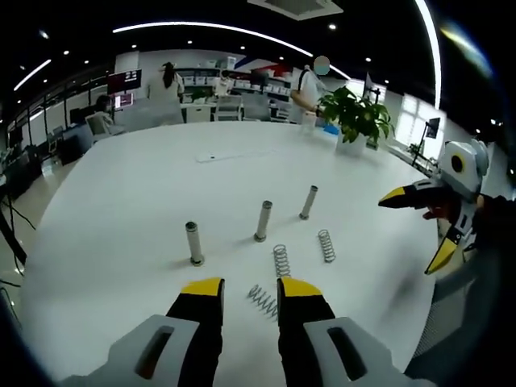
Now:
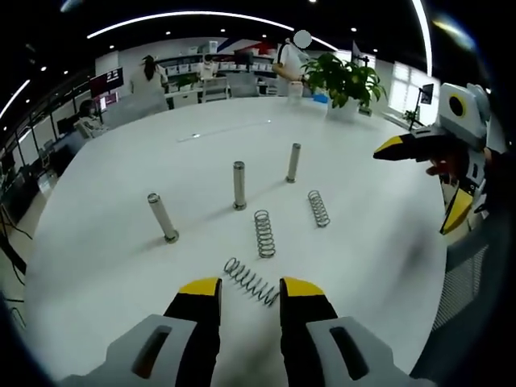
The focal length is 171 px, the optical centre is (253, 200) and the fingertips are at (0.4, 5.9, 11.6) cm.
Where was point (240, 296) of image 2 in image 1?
[262, 316]
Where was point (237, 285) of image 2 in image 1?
[259, 307]
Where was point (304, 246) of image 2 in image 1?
[314, 277]
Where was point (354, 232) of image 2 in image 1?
[354, 268]
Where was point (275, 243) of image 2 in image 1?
[290, 273]
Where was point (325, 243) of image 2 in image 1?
[331, 276]
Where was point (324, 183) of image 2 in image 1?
[332, 219]
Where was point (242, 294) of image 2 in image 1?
[263, 314]
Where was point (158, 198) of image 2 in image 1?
[195, 227]
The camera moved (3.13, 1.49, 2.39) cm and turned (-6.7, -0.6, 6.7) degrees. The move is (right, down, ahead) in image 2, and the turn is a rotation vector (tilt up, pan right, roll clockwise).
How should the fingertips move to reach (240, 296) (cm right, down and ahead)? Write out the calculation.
Match in image 1: (262, 316)
Lens distortion: too large to triangulate
Depth by eye ≈ 12.4 cm
Right of the camera ≈ -1.1 cm
Down from the camera ≈ 7.9 cm
From the fingertips = (right, down, depth) - fingertips = (-1.1, 7.9, 12.4) - (0.4, 5.9, 11.6) = (-1.5, 2.0, 0.8) cm
Would the fingertips close on that exact spot? no
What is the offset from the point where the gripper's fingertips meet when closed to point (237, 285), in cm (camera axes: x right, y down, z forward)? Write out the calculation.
Match in image 1: (259, 307)
Lens distortion: too large to triangulate
Depth by eye ≈ 13.1 cm
Right of the camera ≈ -1.4 cm
Down from the camera ≈ 7.2 cm
From the fingertips = (right, down, depth) - fingertips = (-1.4, 7.2, 13.1) - (0.4, 5.9, 11.6) = (-1.8, 1.3, 1.5) cm
Would the fingertips close on that exact spot? no
